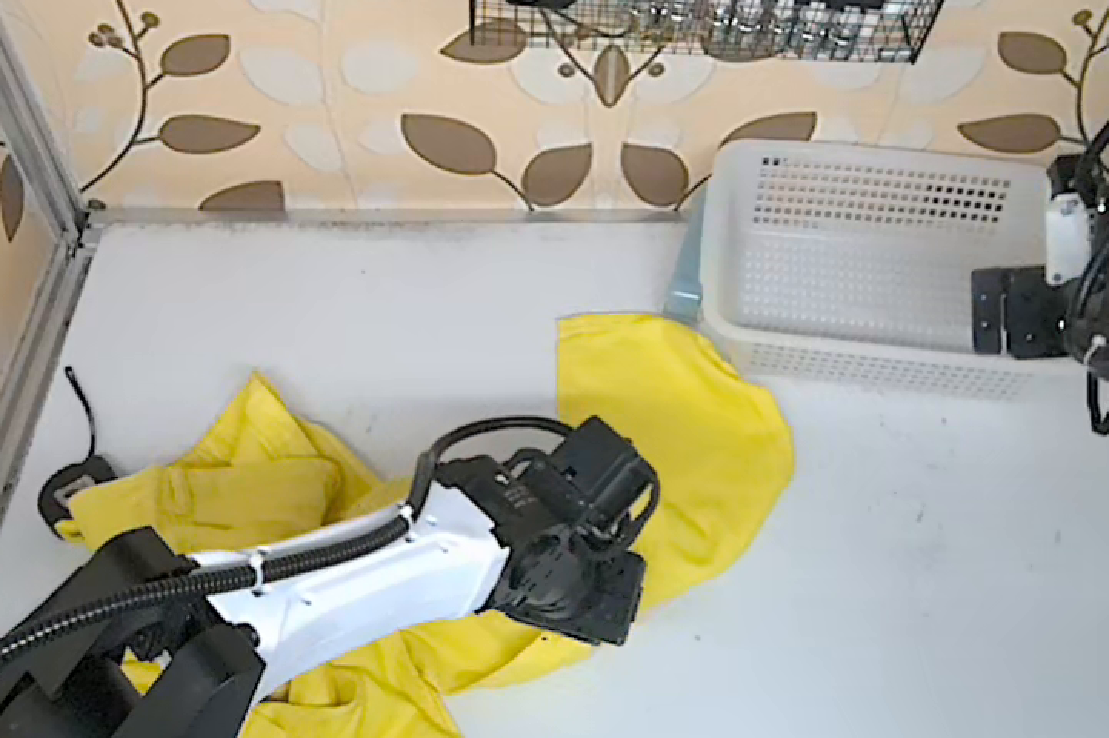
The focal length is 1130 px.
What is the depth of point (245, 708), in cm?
46.8
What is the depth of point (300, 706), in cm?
82.7
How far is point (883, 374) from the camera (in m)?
1.040
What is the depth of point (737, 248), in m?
1.192
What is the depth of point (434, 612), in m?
0.602
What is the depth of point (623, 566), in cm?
78.4
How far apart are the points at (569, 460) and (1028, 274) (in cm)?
38.0
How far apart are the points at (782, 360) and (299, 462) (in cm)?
44.9
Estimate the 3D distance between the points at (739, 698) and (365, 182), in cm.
66.3
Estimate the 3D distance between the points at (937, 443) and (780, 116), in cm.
36.7
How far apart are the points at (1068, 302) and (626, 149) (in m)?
0.528
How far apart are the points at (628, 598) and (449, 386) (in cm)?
37.0
